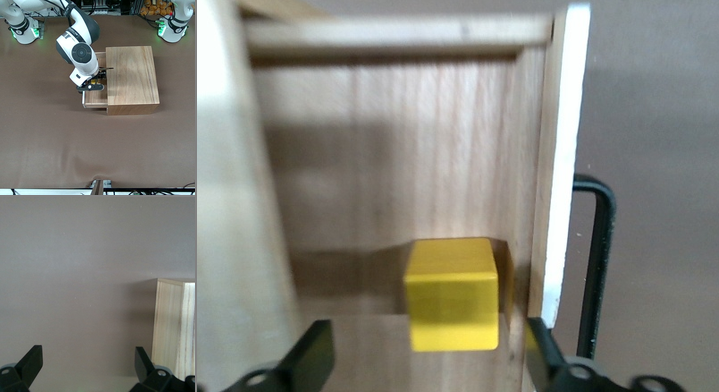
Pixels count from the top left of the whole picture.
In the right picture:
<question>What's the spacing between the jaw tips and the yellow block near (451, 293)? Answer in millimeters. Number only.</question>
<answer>19</answer>
